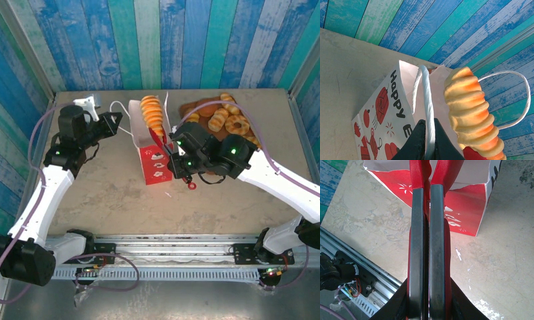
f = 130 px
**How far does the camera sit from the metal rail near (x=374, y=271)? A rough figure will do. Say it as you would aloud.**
Forty-two centimetres.

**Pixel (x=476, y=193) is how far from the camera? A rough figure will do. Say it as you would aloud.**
Eleven centimetres.

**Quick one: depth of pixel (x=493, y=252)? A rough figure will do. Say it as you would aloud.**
Thirty-two centimetres.

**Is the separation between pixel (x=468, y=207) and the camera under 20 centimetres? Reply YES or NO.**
YES.

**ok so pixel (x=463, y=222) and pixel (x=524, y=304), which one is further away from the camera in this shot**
Pixel (x=524, y=304).

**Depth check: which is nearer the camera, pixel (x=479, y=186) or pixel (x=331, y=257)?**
Pixel (x=479, y=186).

